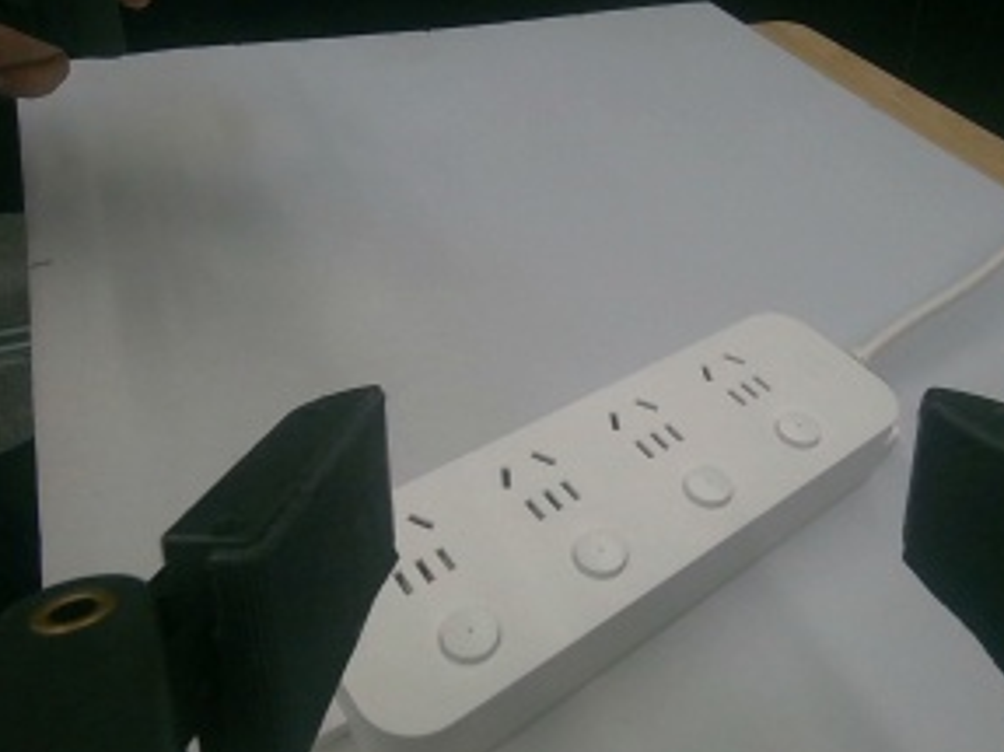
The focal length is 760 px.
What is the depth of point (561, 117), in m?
0.466
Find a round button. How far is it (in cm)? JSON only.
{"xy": [470, 627], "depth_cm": 18.9}
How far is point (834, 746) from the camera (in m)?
0.209
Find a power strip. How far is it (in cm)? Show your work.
Position in the image: (585, 526)
Edges: (523, 430), (662, 624)
Span in the image = sqrt((662 - 523)^2 + (624 - 430)^2) = 239 px
Real span: about 7.1 cm
Depth = focal length * real span / span in the image = 760 * 7.1 / 239 = 22.6 cm
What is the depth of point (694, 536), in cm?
21.7
